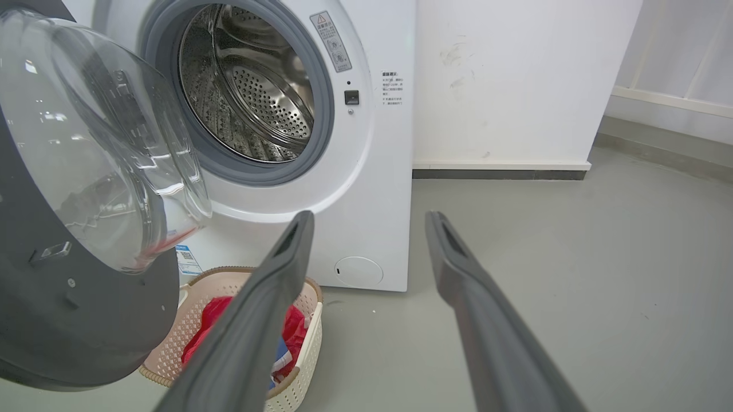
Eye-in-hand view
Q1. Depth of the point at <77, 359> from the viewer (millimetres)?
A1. 192 mm.

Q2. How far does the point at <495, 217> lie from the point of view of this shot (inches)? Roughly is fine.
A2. 37 in.

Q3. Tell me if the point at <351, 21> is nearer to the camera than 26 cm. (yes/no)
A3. No.

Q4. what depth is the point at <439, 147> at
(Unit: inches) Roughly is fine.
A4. 42 in.

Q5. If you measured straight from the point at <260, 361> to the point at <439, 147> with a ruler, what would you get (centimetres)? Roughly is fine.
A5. 108 cm.

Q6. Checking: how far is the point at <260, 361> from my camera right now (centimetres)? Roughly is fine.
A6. 7 cm.

